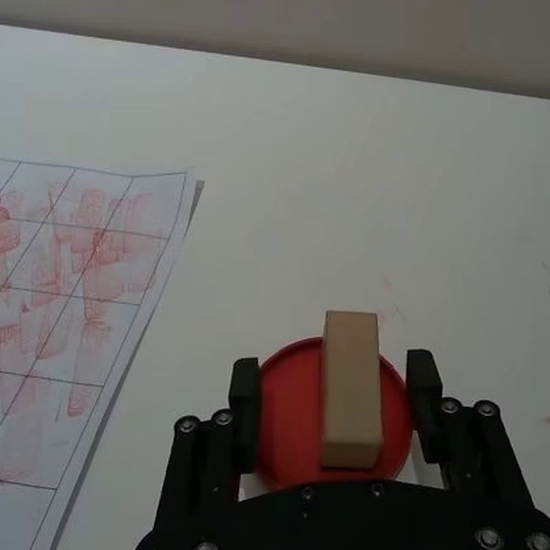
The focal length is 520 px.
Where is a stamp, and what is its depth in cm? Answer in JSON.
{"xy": [350, 388], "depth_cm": 15.9}
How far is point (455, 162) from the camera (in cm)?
28.6
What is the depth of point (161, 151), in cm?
29.0
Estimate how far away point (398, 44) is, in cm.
32.4
